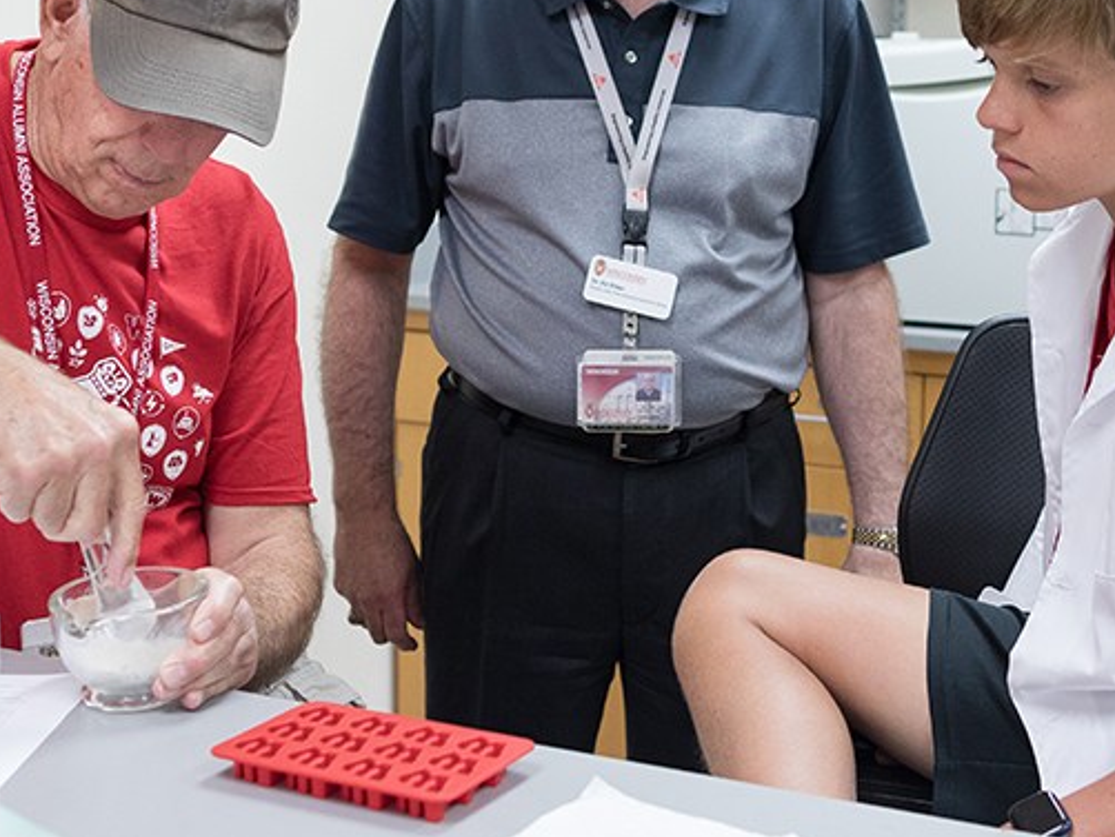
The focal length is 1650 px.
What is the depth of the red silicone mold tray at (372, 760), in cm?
96.3
